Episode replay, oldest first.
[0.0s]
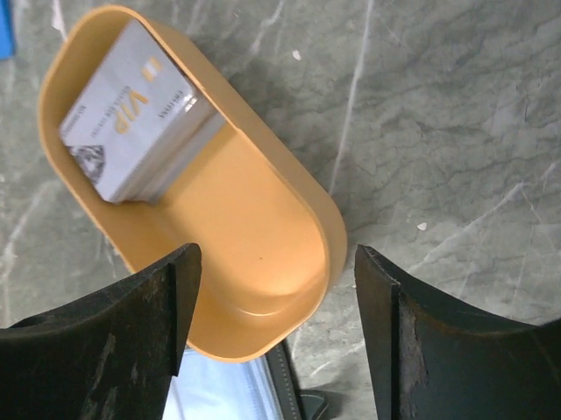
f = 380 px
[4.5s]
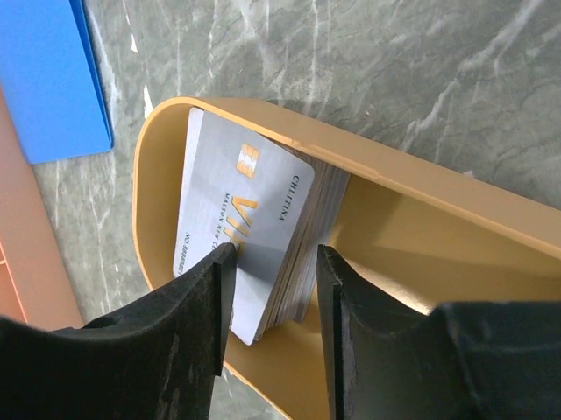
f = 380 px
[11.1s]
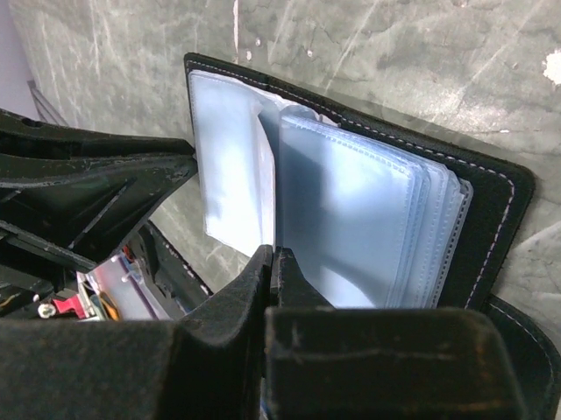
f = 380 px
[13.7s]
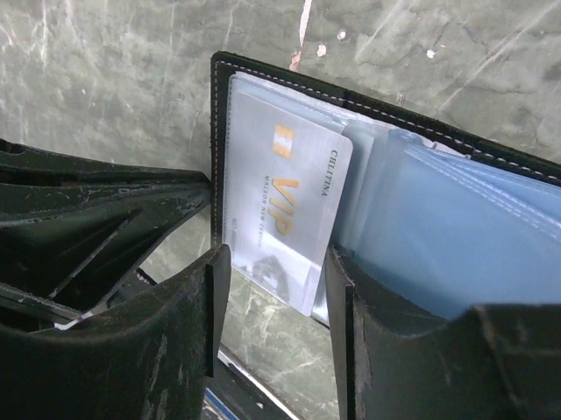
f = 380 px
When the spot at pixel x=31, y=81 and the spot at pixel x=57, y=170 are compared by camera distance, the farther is the spot at pixel x=31, y=81.
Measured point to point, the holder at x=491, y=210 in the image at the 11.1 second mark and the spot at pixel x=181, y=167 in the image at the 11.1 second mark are 16.4 centimeters apart.
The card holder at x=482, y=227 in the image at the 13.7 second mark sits 10.6 centimeters from the camera.
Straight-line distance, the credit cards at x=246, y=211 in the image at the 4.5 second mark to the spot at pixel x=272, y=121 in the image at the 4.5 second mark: 3.6 centimeters.
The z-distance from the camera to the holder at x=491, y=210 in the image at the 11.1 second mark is 9.6 centimeters.
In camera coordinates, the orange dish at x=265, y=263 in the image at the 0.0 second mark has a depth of 21.8 centimeters.
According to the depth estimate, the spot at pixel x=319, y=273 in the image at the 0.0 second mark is 20.4 centimeters from the camera.
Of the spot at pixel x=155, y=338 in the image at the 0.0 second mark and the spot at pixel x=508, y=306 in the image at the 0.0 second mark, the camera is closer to the spot at pixel x=155, y=338 in the image at the 0.0 second mark.
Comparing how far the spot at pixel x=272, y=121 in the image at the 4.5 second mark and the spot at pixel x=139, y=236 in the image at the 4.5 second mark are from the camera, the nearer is the spot at pixel x=272, y=121 in the image at the 4.5 second mark.
